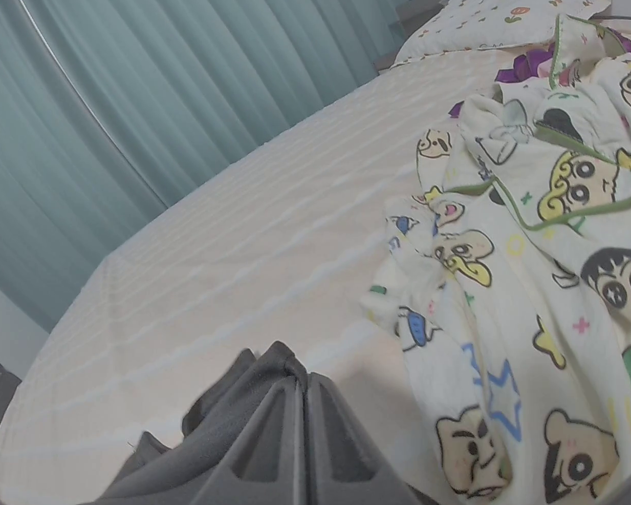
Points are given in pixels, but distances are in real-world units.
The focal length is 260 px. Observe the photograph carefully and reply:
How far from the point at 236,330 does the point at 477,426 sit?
0.672 feet

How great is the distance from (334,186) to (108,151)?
1383 mm

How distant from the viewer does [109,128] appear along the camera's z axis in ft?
3.358

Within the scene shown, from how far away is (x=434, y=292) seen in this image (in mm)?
129

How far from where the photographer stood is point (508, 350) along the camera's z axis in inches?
3.53

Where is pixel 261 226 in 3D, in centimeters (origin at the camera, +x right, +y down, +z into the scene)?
(-7.7, -3.7, 37.3)

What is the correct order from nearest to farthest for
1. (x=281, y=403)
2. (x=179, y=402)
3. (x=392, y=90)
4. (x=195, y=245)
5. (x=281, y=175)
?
(x=281, y=403)
(x=179, y=402)
(x=195, y=245)
(x=281, y=175)
(x=392, y=90)

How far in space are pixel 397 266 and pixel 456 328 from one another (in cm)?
7.3

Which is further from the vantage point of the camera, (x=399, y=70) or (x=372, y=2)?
(x=372, y=2)

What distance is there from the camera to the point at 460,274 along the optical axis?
118 mm

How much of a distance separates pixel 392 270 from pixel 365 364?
2.52 inches

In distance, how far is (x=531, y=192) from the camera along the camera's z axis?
0.121 metres

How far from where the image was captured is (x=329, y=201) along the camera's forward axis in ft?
1.076

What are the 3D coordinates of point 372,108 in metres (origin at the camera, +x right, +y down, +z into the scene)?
(0.135, -0.326, 0.556)

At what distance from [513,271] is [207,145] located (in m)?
1.365

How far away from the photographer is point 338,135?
0.524 meters

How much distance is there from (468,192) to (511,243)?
0.203ft

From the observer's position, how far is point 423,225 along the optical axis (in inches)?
7.27

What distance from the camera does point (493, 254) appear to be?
0.398 ft

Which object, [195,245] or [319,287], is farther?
[195,245]

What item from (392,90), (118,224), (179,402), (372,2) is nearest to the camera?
(179,402)

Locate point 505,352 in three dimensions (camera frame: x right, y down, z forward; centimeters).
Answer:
(7.4, 3.9, 8.8)
